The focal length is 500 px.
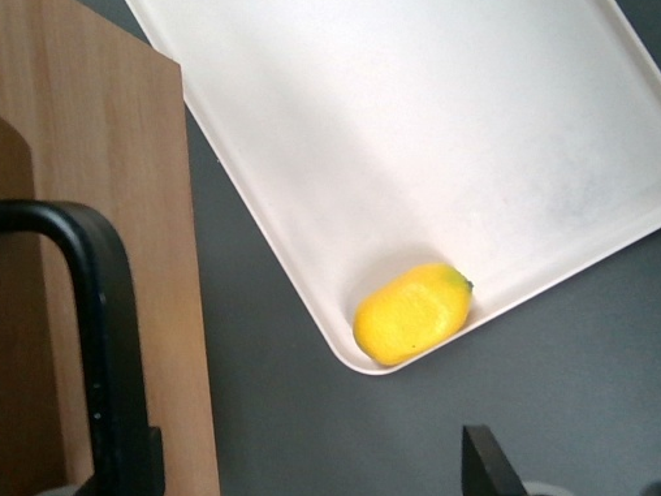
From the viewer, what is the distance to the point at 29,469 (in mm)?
122

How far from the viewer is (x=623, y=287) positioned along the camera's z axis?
12.52 inches

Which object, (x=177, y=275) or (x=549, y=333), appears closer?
(x=177, y=275)

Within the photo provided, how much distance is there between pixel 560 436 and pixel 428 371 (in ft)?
0.322

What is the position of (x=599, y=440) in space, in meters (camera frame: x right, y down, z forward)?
(0.181, 0.130, 0.328)

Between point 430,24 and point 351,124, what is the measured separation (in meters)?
0.083

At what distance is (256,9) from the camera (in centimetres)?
36.5

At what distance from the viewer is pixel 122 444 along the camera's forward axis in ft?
0.336

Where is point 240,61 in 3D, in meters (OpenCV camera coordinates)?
(-0.066, -0.136, 0.371)

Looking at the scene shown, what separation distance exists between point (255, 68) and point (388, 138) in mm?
111

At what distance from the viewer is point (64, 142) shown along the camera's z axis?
150 millimetres

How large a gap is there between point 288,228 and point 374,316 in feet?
0.322

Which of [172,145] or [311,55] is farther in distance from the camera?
[311,55]

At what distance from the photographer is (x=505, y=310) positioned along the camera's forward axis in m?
0.330

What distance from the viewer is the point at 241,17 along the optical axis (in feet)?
1.210

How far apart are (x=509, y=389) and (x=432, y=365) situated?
5.5cm

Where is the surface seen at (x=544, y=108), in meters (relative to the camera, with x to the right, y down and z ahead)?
(0.138, -0.090, 0.321)

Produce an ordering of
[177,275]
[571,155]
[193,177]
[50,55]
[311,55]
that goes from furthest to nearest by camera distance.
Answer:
1. [193,177]
2. [311,55]
3. [571,155]
4. [177,275]
5. [50,55]

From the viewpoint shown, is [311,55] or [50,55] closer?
[50,55]

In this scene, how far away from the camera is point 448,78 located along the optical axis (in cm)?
33.5

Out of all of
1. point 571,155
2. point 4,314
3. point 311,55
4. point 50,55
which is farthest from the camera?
point 311,55

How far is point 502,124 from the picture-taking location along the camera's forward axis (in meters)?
0.328

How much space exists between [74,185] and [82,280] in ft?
0.208
